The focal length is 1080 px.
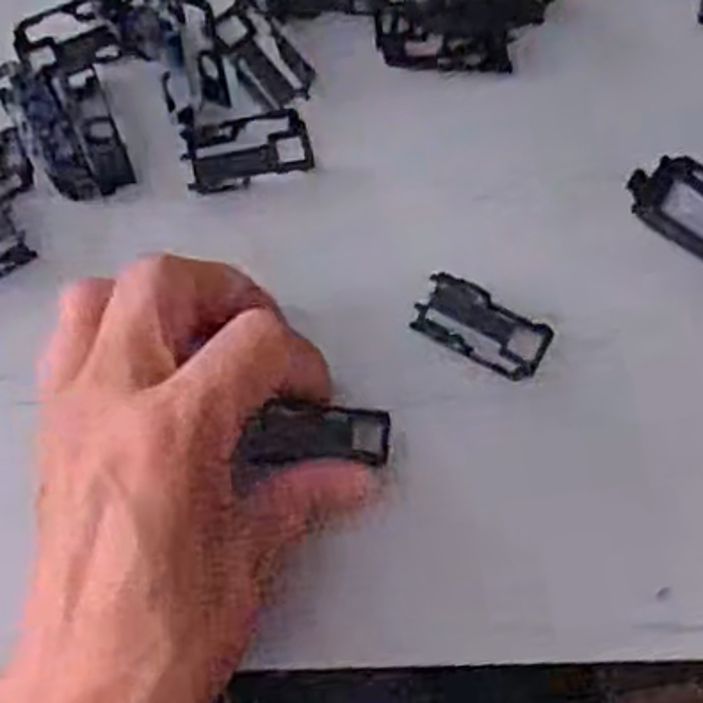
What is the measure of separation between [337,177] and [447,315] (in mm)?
60

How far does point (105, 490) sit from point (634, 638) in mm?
162

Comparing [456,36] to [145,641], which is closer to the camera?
[145,641]

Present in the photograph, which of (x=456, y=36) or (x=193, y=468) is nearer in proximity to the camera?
(x=193, y=468)

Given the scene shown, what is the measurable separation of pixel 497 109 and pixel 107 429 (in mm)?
171

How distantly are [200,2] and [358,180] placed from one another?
7.5 cm

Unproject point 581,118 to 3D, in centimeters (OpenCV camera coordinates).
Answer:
(7.4, -7.5, 35.2)

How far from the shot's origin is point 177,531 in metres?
0.261

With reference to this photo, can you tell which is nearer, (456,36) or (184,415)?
(184,415)

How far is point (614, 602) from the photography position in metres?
0.325

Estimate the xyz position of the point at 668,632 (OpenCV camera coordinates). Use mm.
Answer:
(92, 82, 320)

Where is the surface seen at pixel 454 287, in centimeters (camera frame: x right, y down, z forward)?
(3.1, -2.0, 33.2)

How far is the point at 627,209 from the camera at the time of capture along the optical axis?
1.134 feet

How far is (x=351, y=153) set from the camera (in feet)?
1.141

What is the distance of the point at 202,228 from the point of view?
338 mm

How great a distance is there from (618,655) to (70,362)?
0.178 metres

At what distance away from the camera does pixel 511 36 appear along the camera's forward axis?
35.6 centimetres

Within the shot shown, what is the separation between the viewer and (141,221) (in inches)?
13.21

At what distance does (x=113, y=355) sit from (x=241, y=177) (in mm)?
90

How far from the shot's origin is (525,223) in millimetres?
349

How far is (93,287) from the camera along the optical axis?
0.292 meters
